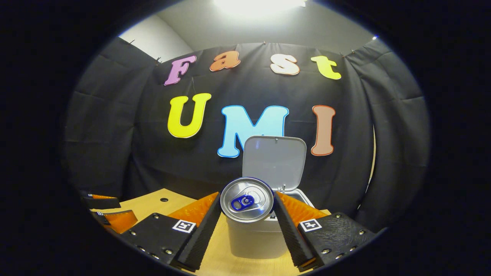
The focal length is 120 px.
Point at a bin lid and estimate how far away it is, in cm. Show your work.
Pixel: (273, 157)
Edges: (242, 160), (304, 165)
Apparent span = sqrt((304 - 242)^2 + (165 - 160)^2) = 62 px
Actual span: about 19.2 cm
Depth = focal length * actual span / apparent span = 120 * 19.2 / 62 = 37.2 cm
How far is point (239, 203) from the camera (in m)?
0.124
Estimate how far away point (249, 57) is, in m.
0.616
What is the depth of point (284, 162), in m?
0.350
